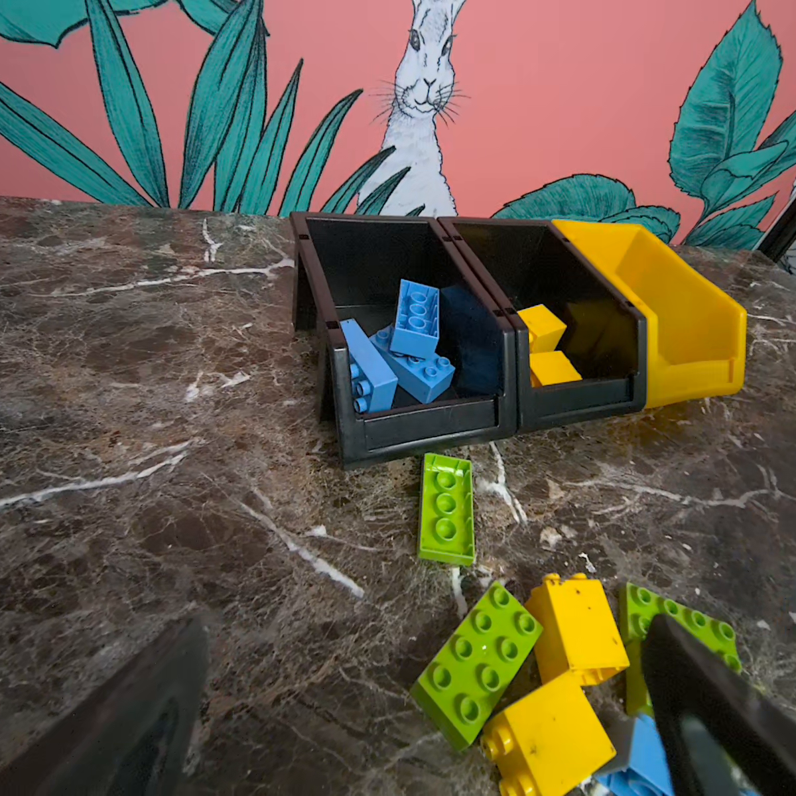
Suppose someone insists the yellow brick at 580,645 is not closer to the camera than the blue brick at 416,330. Are they right or wrong?
A) wrong B) right
Answer:
A
If the photo were rotated 360 degrees, which side would the yellow brick at 580,645 end up on, right or left?
A) right B) left
Answer:
A
From the camera's angle, does the blue brick at 416,330 head right if it's pushed at the yellow brick at 580,645?
A) no B) yes
Answer:
B
Scanning this image left to right, as in English, would you reach the yellow bin at 690,310 after or before the centre?
A) after B) before
Answer:
A
